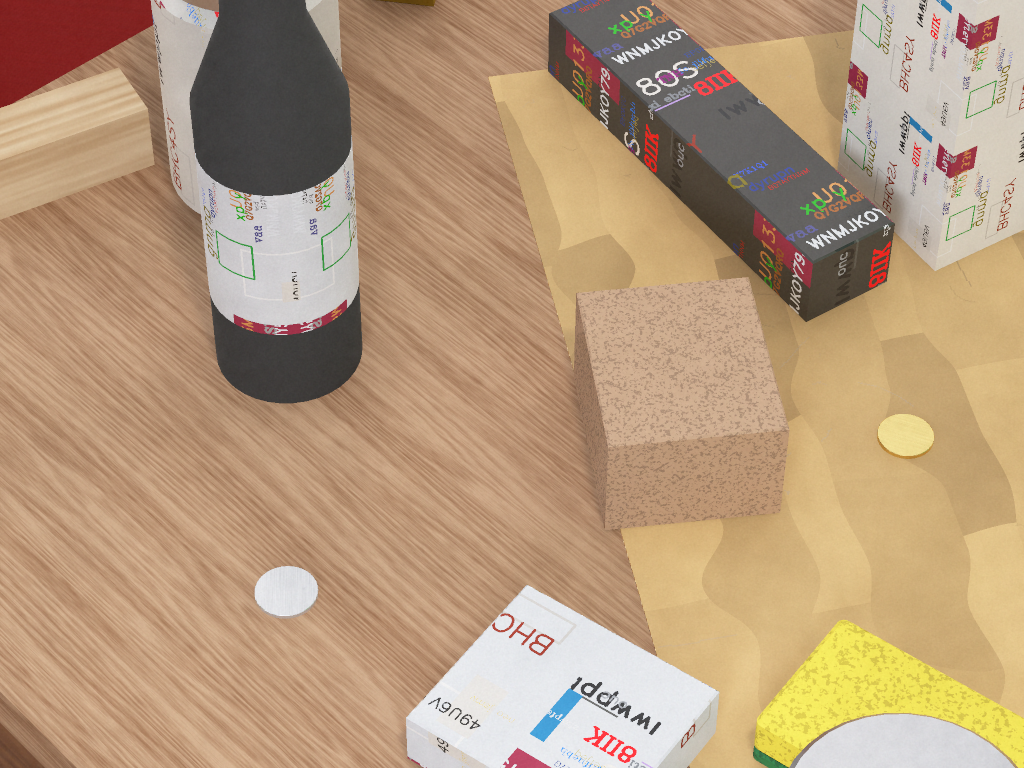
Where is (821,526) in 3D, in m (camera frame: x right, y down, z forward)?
(0.120, 0.055, 1.092)

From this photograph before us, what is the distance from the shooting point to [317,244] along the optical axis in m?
1.077

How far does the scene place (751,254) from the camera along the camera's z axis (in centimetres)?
118.1

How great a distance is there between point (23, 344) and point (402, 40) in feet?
0.804

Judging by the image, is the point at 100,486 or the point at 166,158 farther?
the point at 166,158

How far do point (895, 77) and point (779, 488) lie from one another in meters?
0.187

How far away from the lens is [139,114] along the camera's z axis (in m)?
1.208

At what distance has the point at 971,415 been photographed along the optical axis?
113.1cm

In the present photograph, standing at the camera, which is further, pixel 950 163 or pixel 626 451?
pixel 950 163

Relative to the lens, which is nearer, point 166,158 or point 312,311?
point 312,311

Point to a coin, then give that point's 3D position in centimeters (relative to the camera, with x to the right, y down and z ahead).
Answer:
[286,592], at (-8.6, 7.9, 106.7)

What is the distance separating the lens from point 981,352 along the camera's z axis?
115.5cm

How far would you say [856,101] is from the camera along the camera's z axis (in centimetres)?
118.7

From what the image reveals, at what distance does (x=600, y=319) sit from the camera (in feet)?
3.601

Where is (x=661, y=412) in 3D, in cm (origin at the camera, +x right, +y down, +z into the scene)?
(5.7, 1.1, 106.4)

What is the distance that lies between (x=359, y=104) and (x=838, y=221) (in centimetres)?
23.4

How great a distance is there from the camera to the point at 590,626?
1025mm

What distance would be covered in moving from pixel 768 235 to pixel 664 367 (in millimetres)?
109
